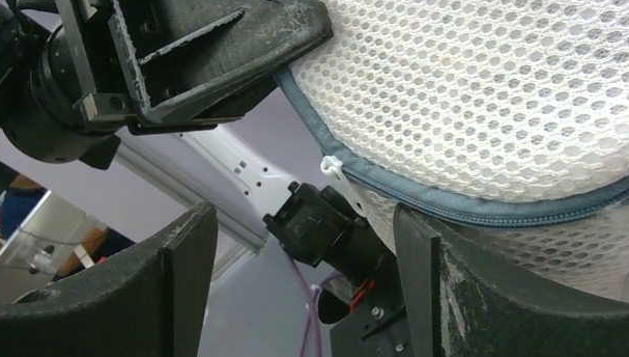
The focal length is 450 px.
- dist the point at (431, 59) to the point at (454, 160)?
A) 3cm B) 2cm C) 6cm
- A
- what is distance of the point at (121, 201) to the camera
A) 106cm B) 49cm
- A
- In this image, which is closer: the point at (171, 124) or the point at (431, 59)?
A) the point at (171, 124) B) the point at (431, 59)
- B
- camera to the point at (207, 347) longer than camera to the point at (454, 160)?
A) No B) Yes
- B
